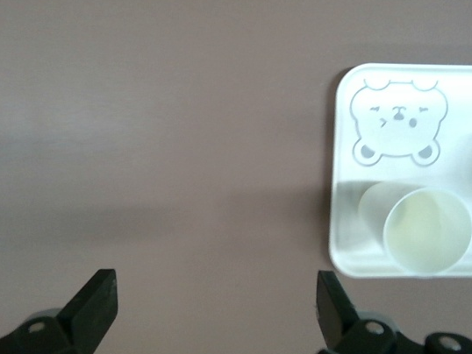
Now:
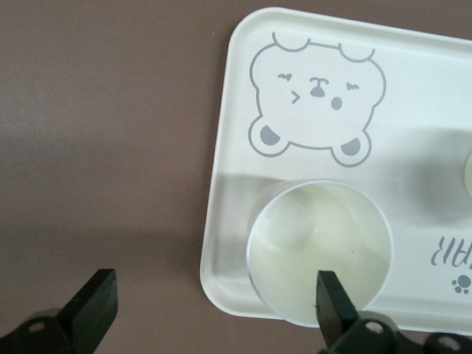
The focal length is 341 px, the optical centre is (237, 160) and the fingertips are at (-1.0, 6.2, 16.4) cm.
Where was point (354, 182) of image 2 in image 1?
[430, 177]
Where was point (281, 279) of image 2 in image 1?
[397, 247]
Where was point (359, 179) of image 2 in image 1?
[433, 174]
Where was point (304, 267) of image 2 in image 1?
[406, 238]
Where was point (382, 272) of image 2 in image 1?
[467, 239]
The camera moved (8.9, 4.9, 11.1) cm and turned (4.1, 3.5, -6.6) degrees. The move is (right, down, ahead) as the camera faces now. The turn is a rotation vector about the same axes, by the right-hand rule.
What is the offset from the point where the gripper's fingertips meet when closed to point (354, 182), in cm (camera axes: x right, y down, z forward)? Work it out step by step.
Match in image 1: (430, 177)
Lens distortion: small
Without the rotation = (430, 177) rotated by (-4.1, -3.5, 6.6) degrees = (400, 221)
Parallax in x = 400 - 354 = 46 px
Pixels from centre = 400 - 237 = 163 px
Depth = (focal length * move right - pixels from centre * move ahead) / parallax = (341 * 8.9 - 163 * 11.1) / 46 = (3034.9 - 1809.3) / 46 = 1225.6 / 46 = 26.6 cm
Right of the camera = (x - centre x) * depth / focal length = (354 - 237) * 26.6 / 341 = 9.1 cm
Down from the camera = (y - centre y) * depth / focal length = (182 - 160) * 26.6 / 341 = 1.7 cm
From the fingertips = (right, down, depth) - fingertips = (9.1, 1.7, 26.6) - (-1.0, 6.2, 16.4) = (10.1, -4.5, 10.2) cm
Between the fingers? no
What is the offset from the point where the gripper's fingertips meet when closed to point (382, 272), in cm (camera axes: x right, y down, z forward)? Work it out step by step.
Match in image 1: (467, 239)
Lens distortion: small
Without the rotation = (467, 239) rotated by (-4.1, -3.5, 6.6) degrees = (431, 286)
Parallax in x = 431 - 382 = 49 px
Pixels from centre = 431 - 237 = 194 px
Depth = (focal length * move right - pixels from centre * move ahead) / parallax = (341 * 8.9 - 194 * 11.1) / 49 = (3034.9 - 2153.4) / 49 = 881.5 / 49 = 18.0 cm
Right of the camera = (x - centre x) * depth / focal length = (382 - 237) * 18.0 / 341 = 7.7 cm
Down from the camera = (y - centre y) * depth / focal length = (272 - 160) * 18.0 / 341 = 5.9 cm
From the fingertips = (right, down, depth) - fingertips = (7.7, 5.9, 18.0) - (-1.0, 6.2, 16.4) = (8.7, -0.3, 1.6) cm
Between the fingers? no
